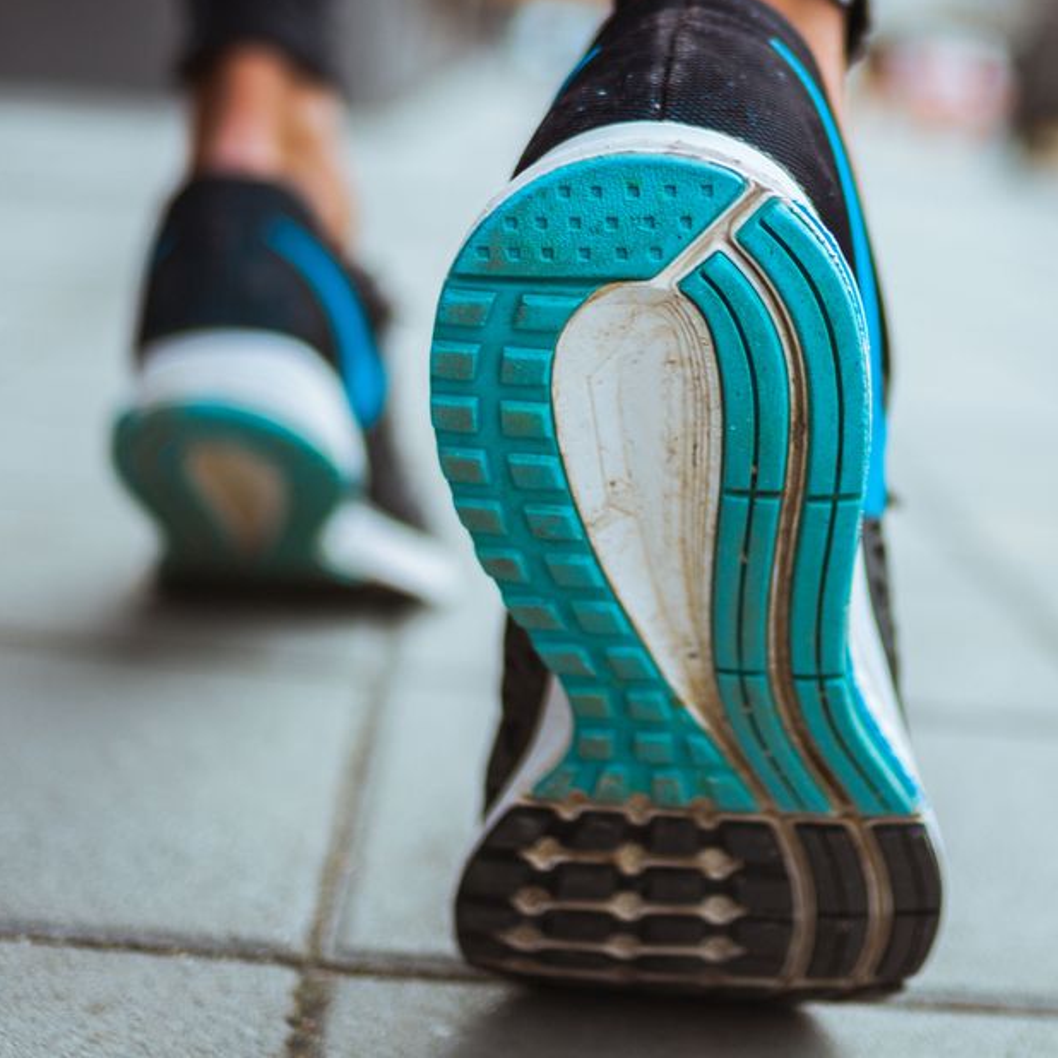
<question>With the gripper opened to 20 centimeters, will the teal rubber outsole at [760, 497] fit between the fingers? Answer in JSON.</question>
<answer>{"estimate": true}</answer>
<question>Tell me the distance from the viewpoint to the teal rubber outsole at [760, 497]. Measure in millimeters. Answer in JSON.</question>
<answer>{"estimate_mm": 454}</answer>
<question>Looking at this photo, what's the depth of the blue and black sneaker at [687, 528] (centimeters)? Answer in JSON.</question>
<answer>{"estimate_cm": 45.8}</answer>
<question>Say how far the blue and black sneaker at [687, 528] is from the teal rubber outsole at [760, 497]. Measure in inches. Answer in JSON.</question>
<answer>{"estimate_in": 0.6}</answer>
